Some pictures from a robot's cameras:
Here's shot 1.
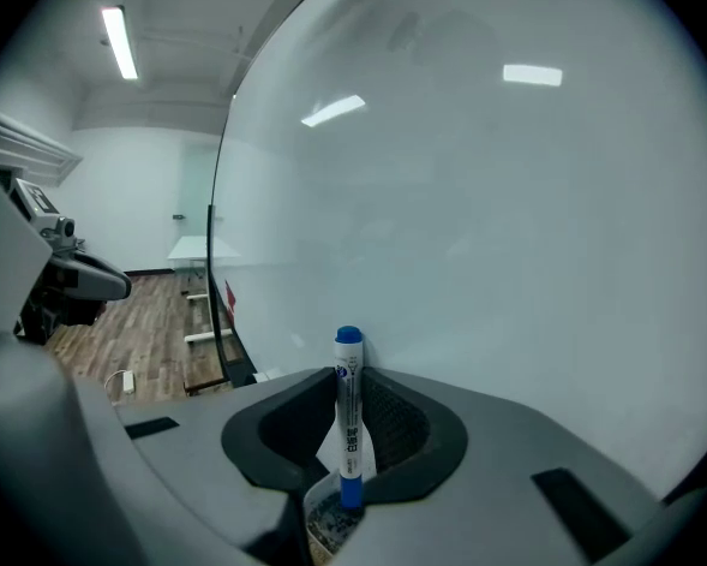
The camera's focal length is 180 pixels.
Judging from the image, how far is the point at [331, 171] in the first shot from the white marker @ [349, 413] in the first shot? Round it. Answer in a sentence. The direct distance between the point at [331, 171] in the first shot and the white marker @ [349, 413] in the first shot works out to 6 inches.
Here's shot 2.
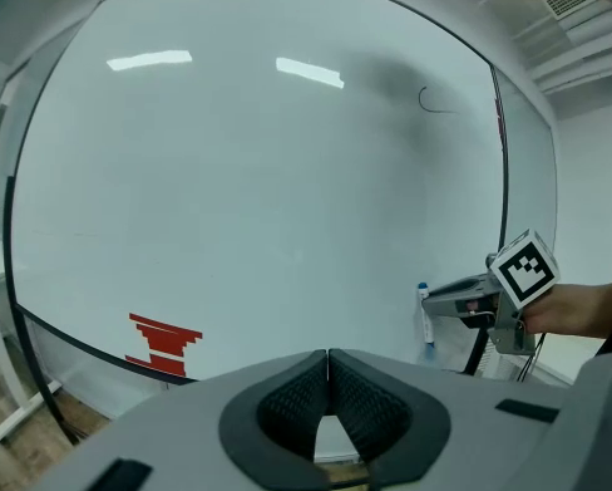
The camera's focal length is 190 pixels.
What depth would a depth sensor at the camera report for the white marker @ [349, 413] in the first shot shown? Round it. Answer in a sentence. Relative to the camera, the white marker @ [349, 413] in the first shot shown sits at a depth of 4 inches.
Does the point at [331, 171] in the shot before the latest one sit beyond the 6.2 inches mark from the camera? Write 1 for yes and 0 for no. 0
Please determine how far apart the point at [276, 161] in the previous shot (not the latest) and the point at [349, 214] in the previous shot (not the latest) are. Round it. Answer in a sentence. The estimated distance from the point at [349, 214] in the previous shot (not the latest) to the point at [276, 161] in the previous shot (not the latest) is 6 inches.
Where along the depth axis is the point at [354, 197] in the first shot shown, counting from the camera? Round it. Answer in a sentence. The point at [354, 197] in the first shot shown sits 4 inches from the camera.
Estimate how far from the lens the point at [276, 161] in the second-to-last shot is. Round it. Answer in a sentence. The depth of the point at [276, 161] in the second-to-last shot is 7 inches.
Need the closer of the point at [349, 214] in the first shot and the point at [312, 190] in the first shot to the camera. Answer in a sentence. Of the point at [349, 214] in the first shot and the point at [312, 190] in the first shot, the shallower in depth is the point at [349, 214] in the first shot.
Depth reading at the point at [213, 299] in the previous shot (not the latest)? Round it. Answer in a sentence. The image puts the point at [213, 299] in the previous shot (not the latest) at a depth of 33 inches.
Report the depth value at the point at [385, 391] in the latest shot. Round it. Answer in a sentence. The point at [385, 391] in the latest shot is at a depth of 2 inches.
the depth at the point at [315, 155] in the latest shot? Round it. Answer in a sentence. The point at [315, 155] in the latest shot sits 10 inches from the camera.
